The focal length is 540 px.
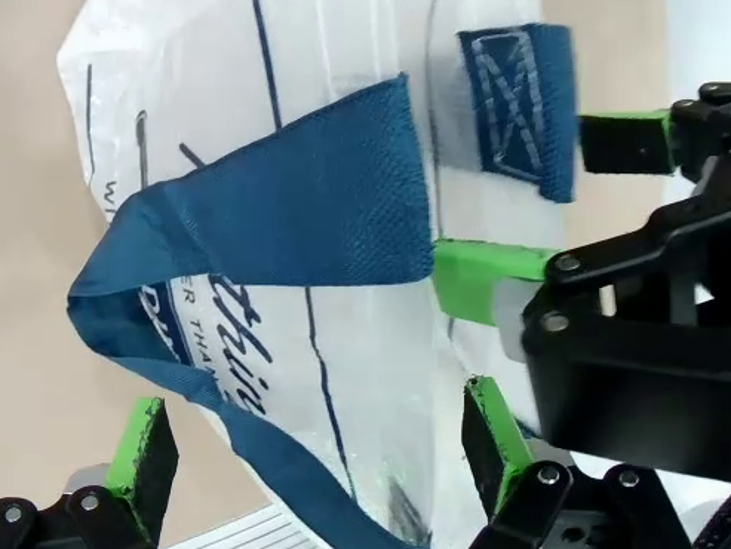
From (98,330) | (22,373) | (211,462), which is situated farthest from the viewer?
(211,462)

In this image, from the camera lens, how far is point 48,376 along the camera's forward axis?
1.120 feet

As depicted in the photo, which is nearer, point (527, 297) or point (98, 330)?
point (527, 297)

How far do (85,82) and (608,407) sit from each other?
0.307 metres

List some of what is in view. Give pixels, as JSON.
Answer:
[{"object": "navy strap", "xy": [286, 201]}]

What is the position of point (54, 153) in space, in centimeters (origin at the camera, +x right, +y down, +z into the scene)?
(-19.6, -7.6, 29.4)

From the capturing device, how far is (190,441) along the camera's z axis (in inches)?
16.77

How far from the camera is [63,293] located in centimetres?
32.9

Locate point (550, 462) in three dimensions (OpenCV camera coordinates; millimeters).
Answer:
(38, 38, 101)

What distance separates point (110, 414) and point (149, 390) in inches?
1.48

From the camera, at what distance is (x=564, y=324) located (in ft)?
0.324

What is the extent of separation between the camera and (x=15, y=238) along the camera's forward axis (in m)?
0.299

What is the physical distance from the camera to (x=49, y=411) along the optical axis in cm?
35.0

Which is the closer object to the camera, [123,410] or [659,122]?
[659,122]

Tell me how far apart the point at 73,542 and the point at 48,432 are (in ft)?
1.110

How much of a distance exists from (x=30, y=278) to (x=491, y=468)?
325mm

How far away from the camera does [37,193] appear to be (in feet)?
0.976

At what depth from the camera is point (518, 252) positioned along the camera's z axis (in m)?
0.115
